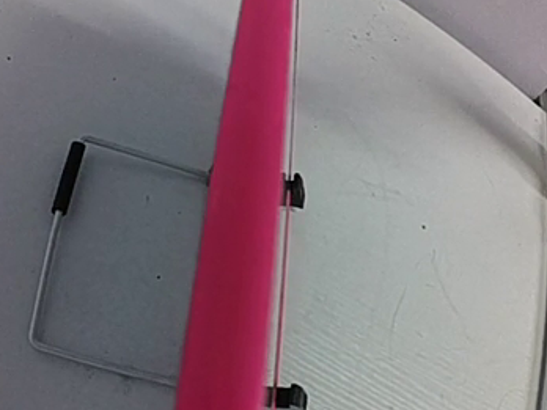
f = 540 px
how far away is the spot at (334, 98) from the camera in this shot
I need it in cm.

50.5cm

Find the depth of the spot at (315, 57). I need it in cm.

53.0cm

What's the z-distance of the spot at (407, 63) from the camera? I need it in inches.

23.7in

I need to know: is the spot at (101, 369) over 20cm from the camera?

yes

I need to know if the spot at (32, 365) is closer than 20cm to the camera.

no

